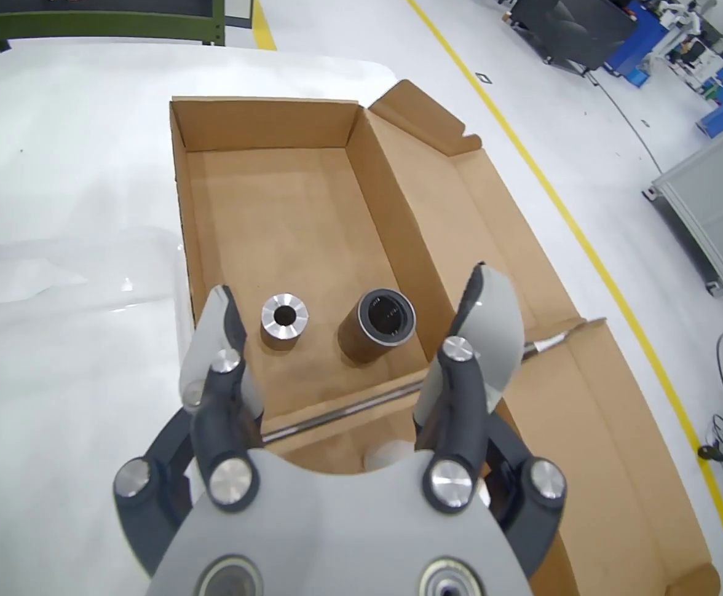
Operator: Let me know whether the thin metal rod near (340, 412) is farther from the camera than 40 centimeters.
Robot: no
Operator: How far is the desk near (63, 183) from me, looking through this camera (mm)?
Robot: roughly 275 millimeters
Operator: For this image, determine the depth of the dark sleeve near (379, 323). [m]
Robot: roughly 0.261 meters
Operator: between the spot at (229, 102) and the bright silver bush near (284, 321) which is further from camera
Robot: the spot at (229, 102)
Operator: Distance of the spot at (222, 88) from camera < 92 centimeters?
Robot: yes
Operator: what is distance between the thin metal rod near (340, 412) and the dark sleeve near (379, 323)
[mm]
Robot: roughly 81 millimeters
